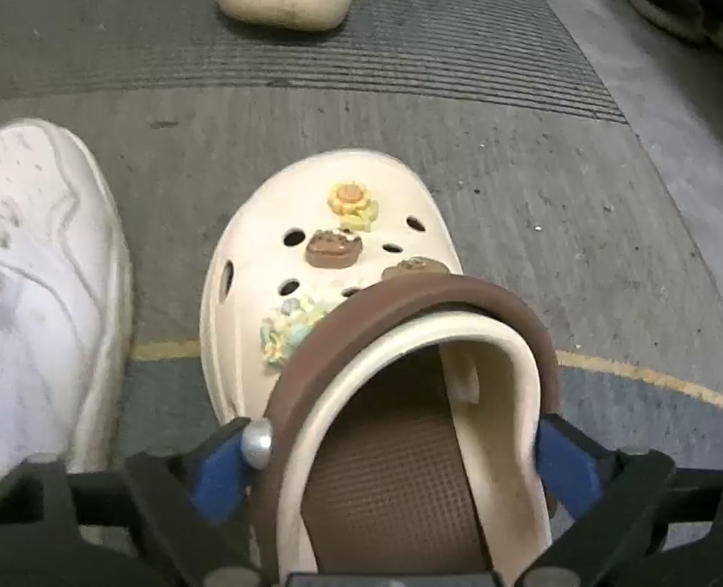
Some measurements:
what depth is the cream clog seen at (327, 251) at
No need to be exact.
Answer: The camera is 15 centimeters from the cream clog seen at (327, 251).
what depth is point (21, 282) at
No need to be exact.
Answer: The camera is 17 centimeters from point (21, 282).
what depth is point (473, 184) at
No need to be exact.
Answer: The camera is 30 centimeters from point (473, 184).
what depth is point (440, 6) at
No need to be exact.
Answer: The camera is 44 centimeters from point (440, 6).
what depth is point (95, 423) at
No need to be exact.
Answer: The camera is 18 centimeters from point (95, 423).
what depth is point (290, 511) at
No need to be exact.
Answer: The camera is 11 centimeters from point (290, 511).
